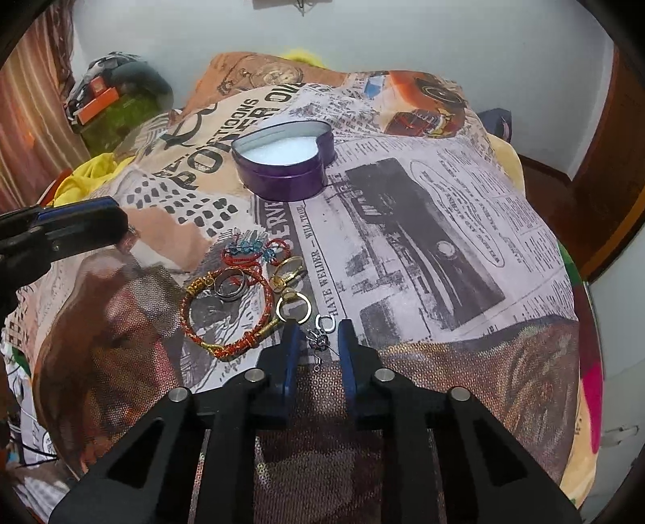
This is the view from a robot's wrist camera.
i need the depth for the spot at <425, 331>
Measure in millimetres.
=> 116 millimetres.
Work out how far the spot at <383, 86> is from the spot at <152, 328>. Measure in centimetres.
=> Around 70.2 centimetres, point to point.
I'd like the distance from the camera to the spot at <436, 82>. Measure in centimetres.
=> I'd estimate 48.7 centimetres.
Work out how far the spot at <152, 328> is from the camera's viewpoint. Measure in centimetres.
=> Approximately 12.3 centimetres.
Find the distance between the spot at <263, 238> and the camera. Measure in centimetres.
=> The depth is 17.0 centimetres.
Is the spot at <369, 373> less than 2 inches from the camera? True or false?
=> false
